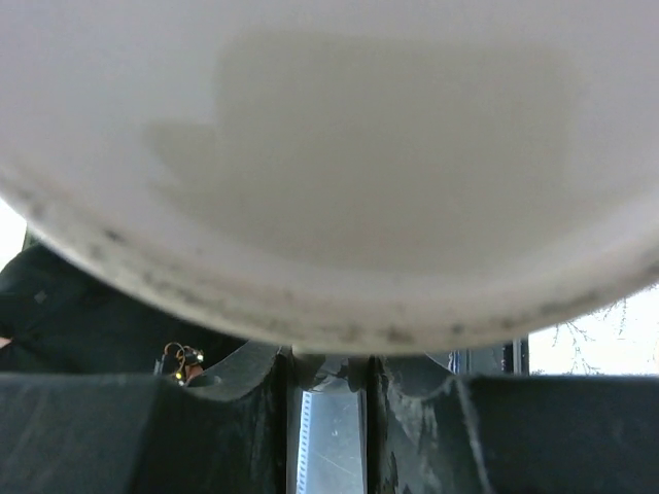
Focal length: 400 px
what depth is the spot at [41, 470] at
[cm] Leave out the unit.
2.9
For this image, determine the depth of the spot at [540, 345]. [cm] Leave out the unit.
33.2
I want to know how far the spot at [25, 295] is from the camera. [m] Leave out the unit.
0.890
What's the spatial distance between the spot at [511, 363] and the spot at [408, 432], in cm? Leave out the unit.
35.3
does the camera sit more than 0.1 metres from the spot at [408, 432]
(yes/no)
No.
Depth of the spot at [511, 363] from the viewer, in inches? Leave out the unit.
14.0
